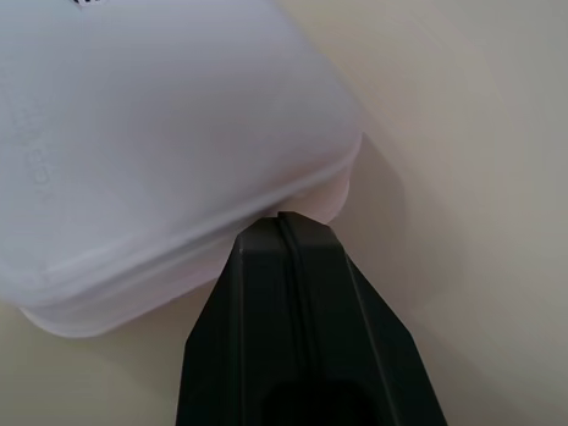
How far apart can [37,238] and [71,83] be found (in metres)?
0.04

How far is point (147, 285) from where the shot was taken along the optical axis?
8.5 cm

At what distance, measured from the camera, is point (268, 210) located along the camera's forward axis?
8.7cm

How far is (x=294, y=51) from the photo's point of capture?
10.4cm

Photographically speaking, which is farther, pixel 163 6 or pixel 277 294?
pixel 163 6

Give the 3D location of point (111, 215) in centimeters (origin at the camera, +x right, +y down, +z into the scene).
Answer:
(-2.9, 0.0, 8.0)

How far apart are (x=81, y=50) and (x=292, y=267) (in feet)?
0.23

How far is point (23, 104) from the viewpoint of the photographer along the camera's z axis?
0.298ft

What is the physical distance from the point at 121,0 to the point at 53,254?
0.211 feet

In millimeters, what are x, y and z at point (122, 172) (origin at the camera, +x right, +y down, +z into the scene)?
(-29, -7, 85)

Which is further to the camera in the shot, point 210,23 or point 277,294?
point 210,23

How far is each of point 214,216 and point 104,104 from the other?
3.4cm

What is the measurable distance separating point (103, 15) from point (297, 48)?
45 mm

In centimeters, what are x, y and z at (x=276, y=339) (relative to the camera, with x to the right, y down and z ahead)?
(-0.1, 1.6, 6.0)

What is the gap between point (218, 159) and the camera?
8.7cm

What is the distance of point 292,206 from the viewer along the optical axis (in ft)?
0.30

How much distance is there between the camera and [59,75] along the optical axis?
0.312ft

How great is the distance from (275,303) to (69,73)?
67 mm

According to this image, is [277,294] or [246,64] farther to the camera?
[246,64]

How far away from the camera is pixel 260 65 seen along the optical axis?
0.10m

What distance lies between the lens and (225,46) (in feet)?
0.34
